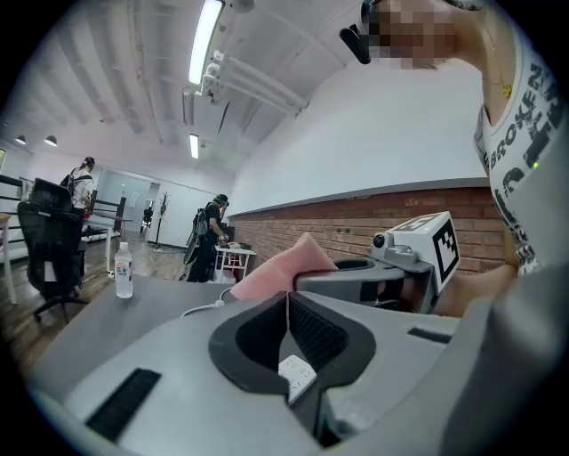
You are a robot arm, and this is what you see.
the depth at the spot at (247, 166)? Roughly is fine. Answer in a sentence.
The spot at (247, 166) sits 130 inches from the camera.
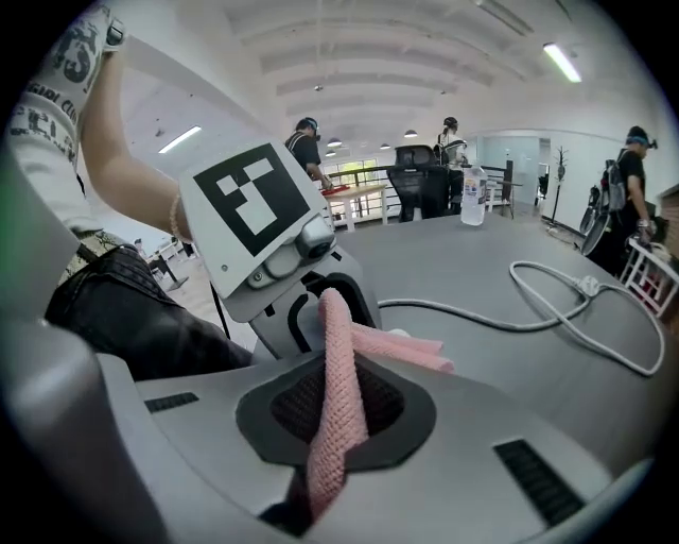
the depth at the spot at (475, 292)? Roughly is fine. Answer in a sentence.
The spot at (475, 292) sits 8 inches from the camera.
